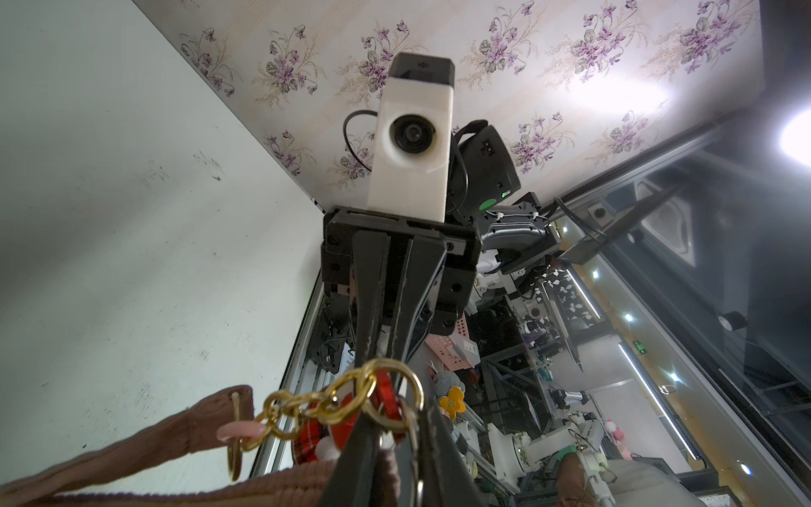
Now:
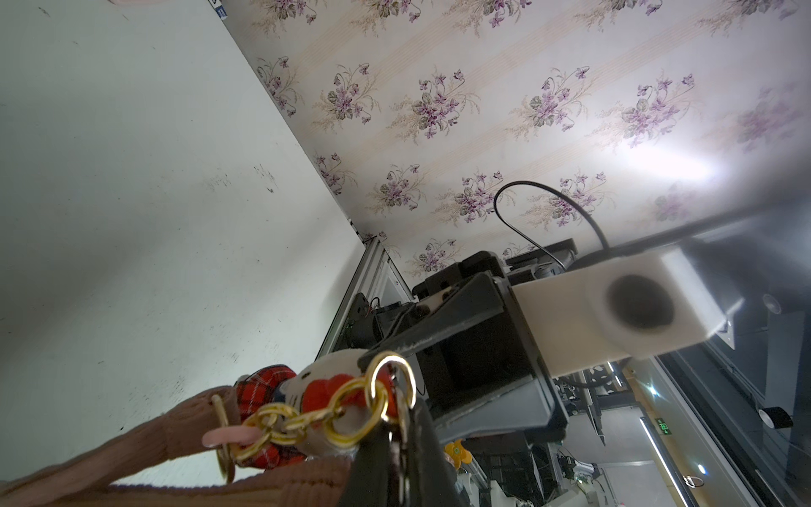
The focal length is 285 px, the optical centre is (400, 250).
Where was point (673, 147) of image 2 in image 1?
[622, 76]
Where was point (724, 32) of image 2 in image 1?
out of view
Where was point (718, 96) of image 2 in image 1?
[660, 17]
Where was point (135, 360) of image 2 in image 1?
[88, 376]
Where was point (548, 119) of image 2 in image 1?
[499, 63]
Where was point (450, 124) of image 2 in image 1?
hidden
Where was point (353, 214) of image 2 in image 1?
[316, 193]
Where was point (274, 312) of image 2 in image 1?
[242, 304]
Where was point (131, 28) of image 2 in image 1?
out of view
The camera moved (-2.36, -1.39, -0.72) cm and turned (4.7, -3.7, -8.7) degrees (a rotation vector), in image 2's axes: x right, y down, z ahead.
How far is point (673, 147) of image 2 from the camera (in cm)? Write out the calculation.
Same point in image 1: (622, 76)
Lens distortion: small, but non-square pixels can throw off triangulation
Depth by eye: about 61.5 cm
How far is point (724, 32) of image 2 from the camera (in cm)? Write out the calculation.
Same point in image 1: out of view, so can't triangulate
Depth by eye: about 52.0 cm
